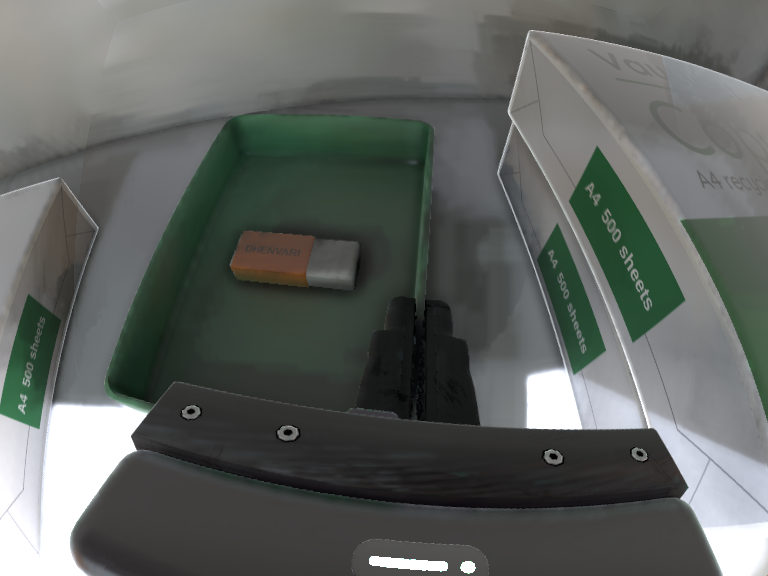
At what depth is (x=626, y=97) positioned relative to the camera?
0.121 metres

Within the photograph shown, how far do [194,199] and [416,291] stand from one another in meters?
0.125

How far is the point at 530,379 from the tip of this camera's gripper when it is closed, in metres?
0.063

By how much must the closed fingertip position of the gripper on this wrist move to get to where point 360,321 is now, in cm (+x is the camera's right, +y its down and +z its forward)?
(-2.5, 0.2, 1.7)

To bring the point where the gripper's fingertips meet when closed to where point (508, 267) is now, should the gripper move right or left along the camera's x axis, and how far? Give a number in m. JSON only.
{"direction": "right", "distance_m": 0.053}

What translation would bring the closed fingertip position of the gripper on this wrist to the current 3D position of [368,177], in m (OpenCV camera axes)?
(-0.023, -0.078, 0.064)

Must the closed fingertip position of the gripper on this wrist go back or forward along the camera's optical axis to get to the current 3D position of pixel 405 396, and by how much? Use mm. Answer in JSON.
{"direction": "back", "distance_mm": 61}

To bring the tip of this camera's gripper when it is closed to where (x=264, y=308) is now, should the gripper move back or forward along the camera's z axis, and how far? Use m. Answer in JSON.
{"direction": "forward", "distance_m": 0.019}

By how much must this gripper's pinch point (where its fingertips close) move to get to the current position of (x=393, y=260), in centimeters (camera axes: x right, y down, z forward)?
(-0.9, -2.7, 3.4)

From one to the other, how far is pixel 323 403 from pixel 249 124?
0.169 m

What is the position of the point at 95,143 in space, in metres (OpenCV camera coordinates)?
(-0.248, -0.124, 0.260)

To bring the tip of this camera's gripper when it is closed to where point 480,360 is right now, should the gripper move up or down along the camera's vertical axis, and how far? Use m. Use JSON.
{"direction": "down", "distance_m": 0.021}

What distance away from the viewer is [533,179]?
18.8cm

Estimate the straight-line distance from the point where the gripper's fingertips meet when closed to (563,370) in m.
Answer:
0.079

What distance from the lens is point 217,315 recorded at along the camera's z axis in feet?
0.590

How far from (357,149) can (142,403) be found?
0.594 feet

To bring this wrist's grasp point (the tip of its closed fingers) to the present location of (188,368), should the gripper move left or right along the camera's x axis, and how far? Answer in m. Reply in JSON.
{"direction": "left", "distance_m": 0.105}

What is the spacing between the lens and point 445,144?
0.253 meters

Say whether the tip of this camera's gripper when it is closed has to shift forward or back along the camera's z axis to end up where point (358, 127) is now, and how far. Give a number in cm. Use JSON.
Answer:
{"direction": "forward", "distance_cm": 5.2}

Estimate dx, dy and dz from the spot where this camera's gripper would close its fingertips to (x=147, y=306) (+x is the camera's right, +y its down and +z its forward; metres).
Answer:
(-0.121, -0.005, -0.006)
